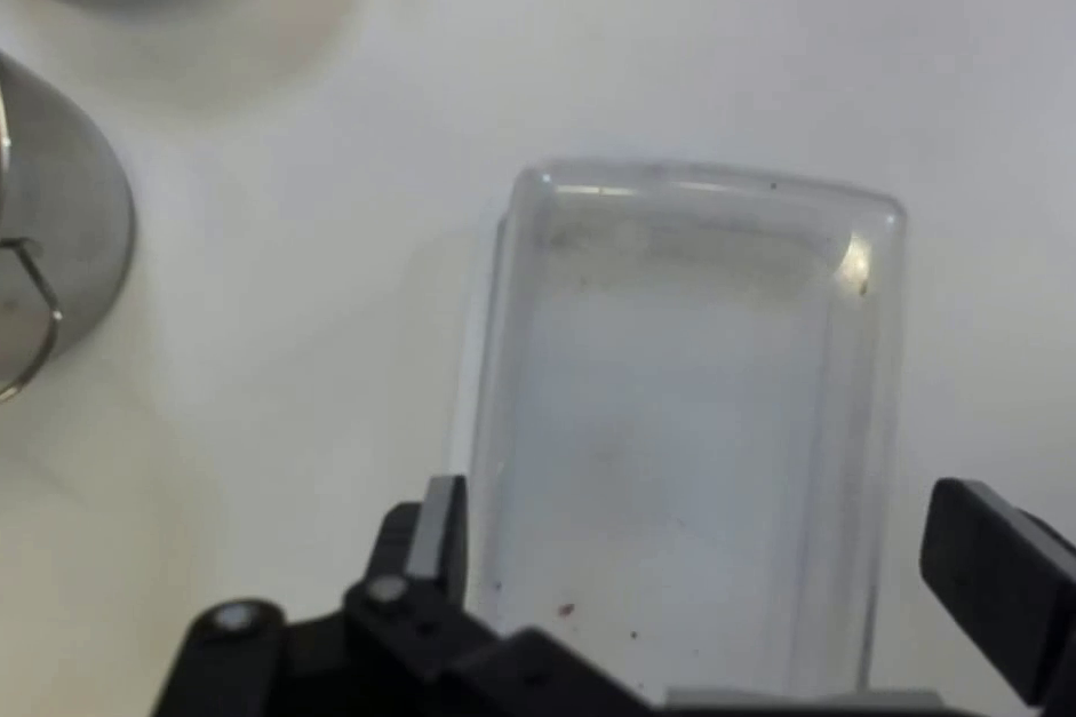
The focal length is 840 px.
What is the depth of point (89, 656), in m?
0.23
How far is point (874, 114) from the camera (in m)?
0.23
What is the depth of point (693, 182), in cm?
23.1
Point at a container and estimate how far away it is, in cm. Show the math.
Location: (678, 392)
Opposite edges: (462, 412), (886, 452)
Size in the image = sqrt((886 - 462)^2 + (452 - 412)^2) = 426 px
Real size ≈ 11.7 cm
Depth = focal length * real size / size in the image = 840 * 11.7 / 426 = 23.1 cm
